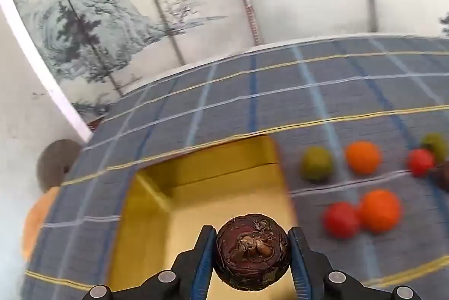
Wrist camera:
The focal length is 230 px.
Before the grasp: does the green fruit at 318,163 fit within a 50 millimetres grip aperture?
Yes.

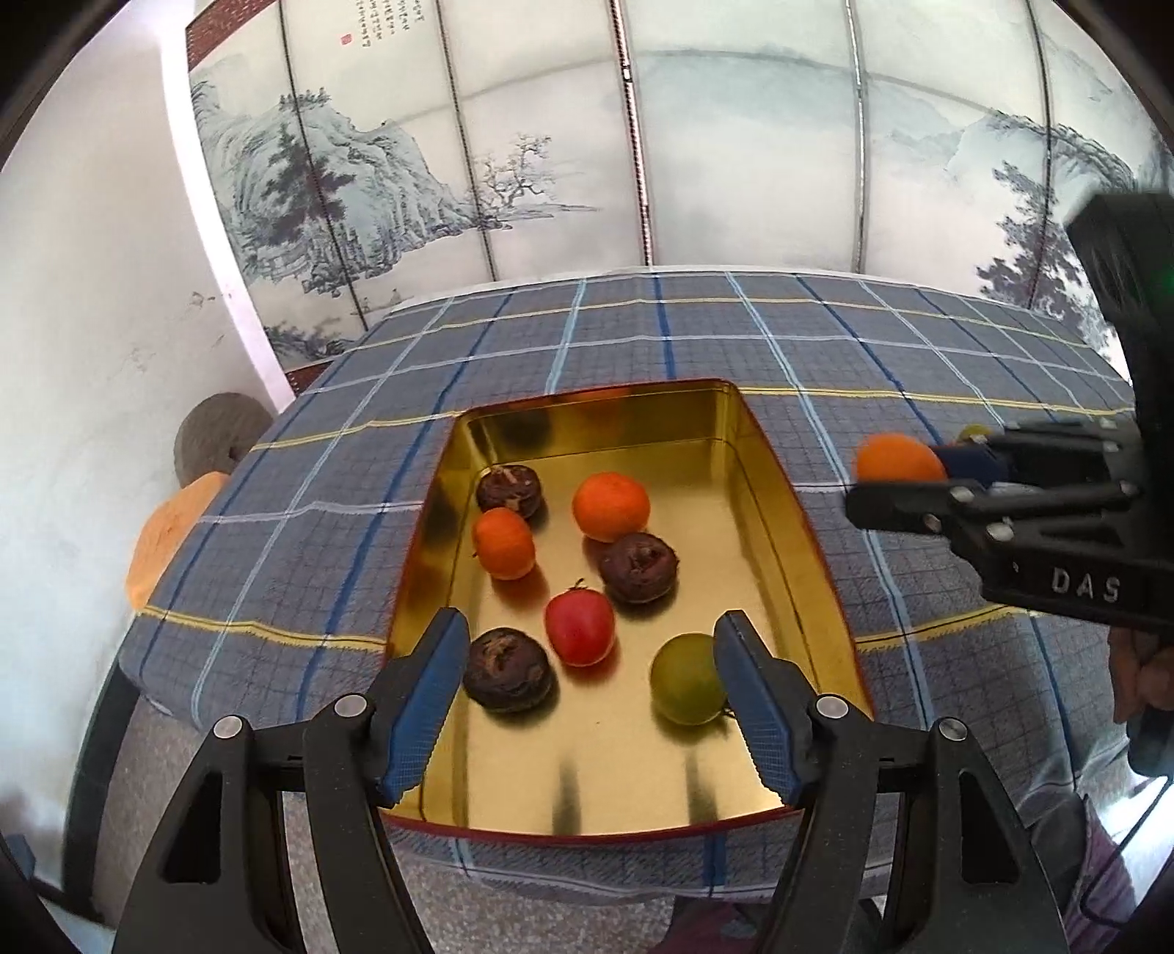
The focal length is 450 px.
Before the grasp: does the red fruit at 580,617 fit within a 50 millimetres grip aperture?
Yes.

